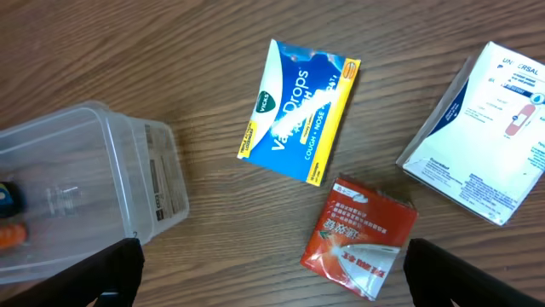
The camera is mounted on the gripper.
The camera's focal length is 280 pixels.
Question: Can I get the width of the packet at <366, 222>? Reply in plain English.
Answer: Close to 6.7 cm.

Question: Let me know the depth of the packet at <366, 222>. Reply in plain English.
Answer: Around 23.0 cm.

